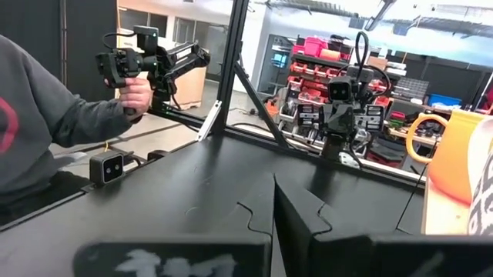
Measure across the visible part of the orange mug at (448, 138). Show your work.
True size ~ 9.0 cm
Edges: (433, 185), (458, 110)
Apparent size = sqrt((458 - 433)**2 + (185 - 110)**2) = 79 px
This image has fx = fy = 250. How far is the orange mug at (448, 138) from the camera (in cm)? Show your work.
Distance from the camera = focal length * true size / apparent size = 250 * 9.0 / 79 = 28.5 cm
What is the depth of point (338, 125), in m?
0.55
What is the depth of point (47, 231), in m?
0.30
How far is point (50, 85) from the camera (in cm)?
65.9
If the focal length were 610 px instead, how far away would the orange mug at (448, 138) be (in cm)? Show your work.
Distance from the camera = focal length * true size / apparent size = 610 * 9.0 / 79 = 69.5 cm
